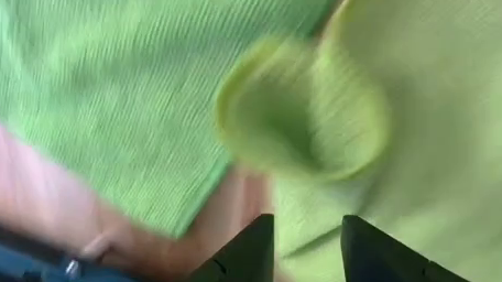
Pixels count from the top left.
up/down in my cam frame to face the green towel near (88,53)
up
what sideways move puts the gripper in line with the green towel near (88,53), in centimeters? A rough figure will do. Count right as positive.
-11
Quick check: fingertips to the green towel near (88,53), along the approach axis, how far, in centimeters? A rough figure will do.
9
